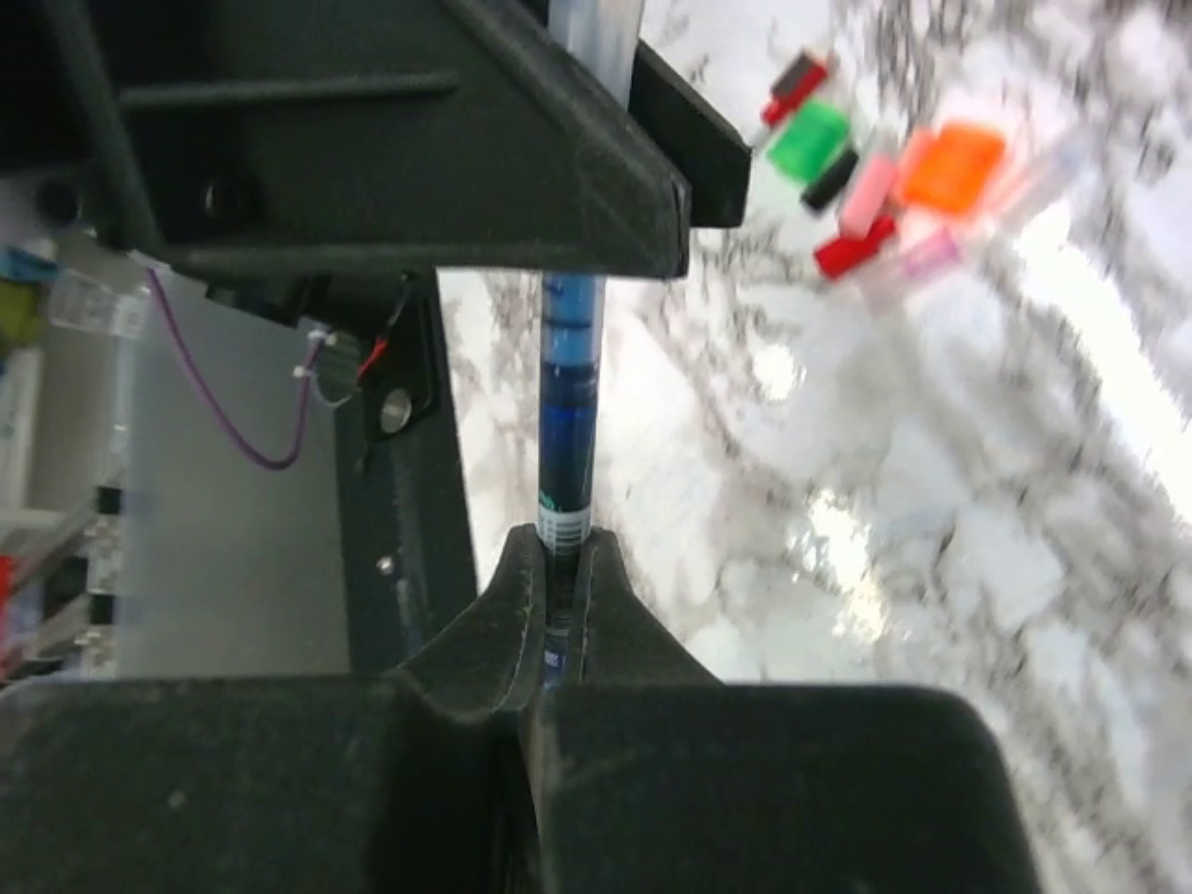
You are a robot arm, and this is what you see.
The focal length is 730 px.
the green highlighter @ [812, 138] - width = 1.3 inches
